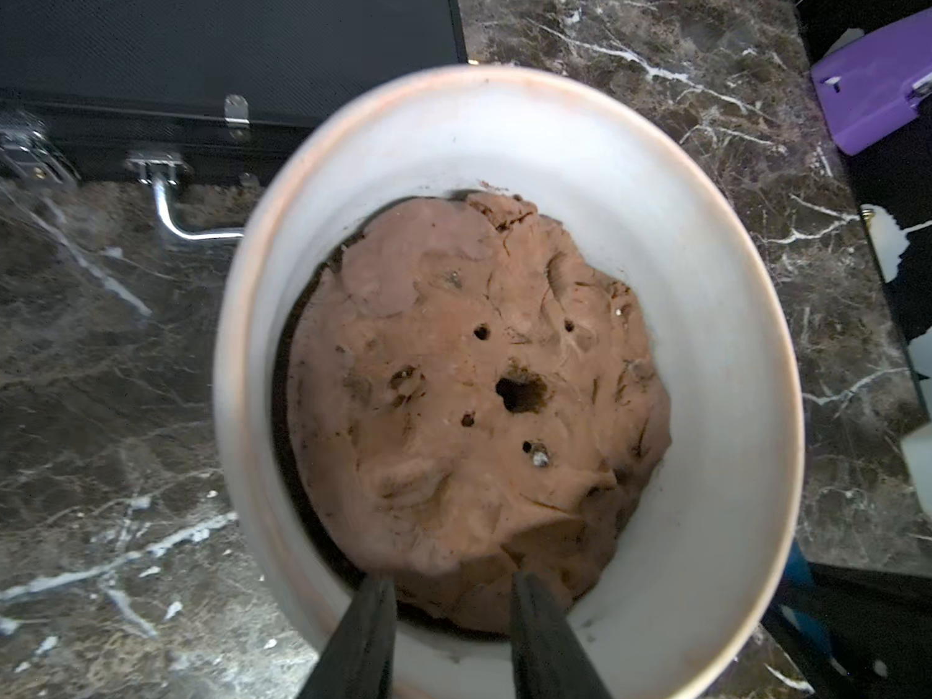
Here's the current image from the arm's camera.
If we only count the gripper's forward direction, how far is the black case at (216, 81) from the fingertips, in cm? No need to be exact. 21 centimetres.
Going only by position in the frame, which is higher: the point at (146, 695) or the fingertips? The fingertips.
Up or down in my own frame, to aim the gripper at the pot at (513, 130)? Up.
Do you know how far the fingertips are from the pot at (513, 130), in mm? 155 millimetres.
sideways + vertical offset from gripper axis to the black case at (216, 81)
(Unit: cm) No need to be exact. Left 13 centimetres, up 11 centimetres.
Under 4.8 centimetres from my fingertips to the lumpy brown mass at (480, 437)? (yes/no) No.
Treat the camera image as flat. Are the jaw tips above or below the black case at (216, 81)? Below.
